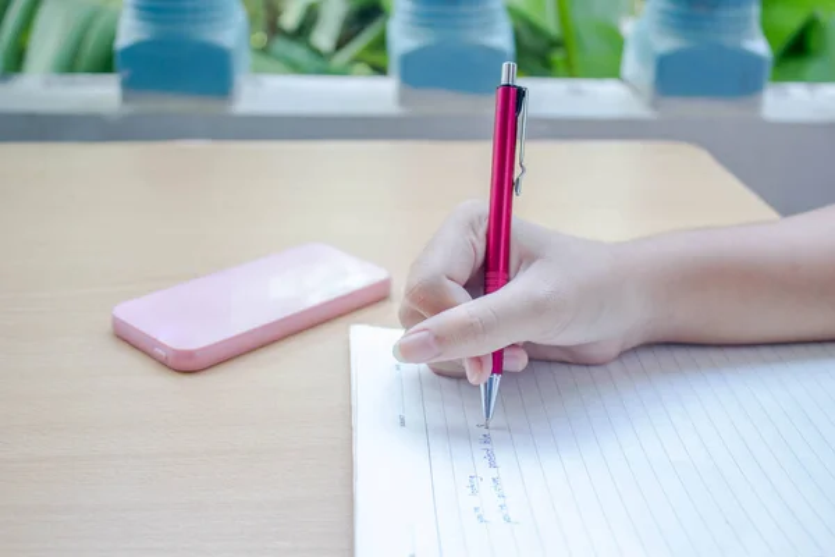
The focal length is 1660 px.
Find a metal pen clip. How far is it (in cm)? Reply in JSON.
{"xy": [521, 137], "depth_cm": 64.7}
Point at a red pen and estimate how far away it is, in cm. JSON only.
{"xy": [504, 201], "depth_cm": 65.3}
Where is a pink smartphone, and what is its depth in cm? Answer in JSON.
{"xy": [249, 305], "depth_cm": 71.2}
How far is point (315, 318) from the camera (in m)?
0.715
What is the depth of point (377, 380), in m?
0.665
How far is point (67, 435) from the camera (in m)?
0.622
